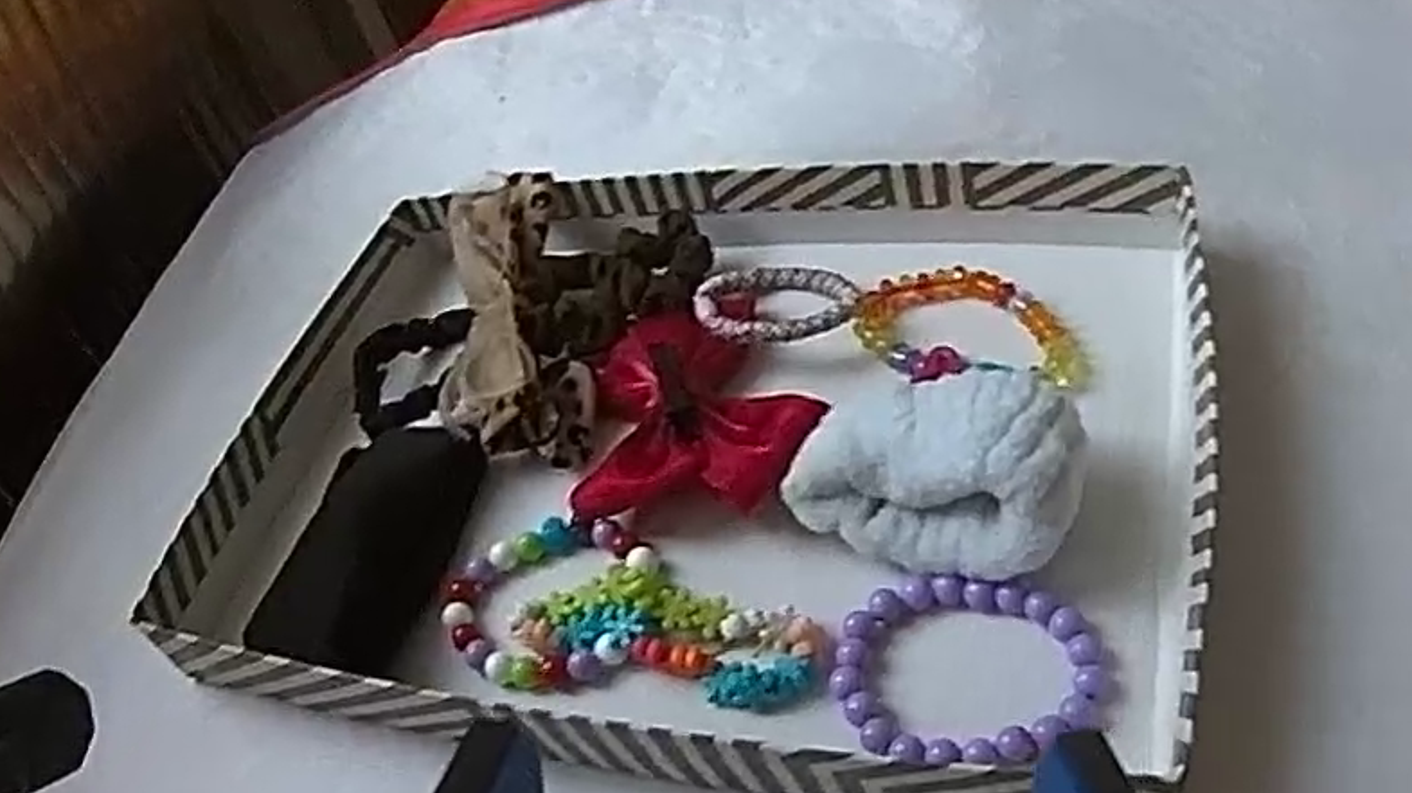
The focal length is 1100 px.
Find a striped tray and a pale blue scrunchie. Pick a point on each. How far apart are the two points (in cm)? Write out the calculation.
Striped tray: at (1099, 238), depth: about 38.4 cm
Pale blue scrunchie: at (961, 473), depth: about 28.5 cm
Gap across the image: about 11.0 cm
Depth gap = 38.4 - 28.5 = 9.9 cm
Total distance = sqrt(gap across the image^2 + depth gap^2) = sqrt(11.0^2 + 9.9^2) = 14.8 cm
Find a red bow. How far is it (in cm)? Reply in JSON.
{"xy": [731, 448], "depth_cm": 32.6}
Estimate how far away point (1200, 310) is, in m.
0.31
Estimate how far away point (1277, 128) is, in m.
0.39
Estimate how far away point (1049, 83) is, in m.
0.41
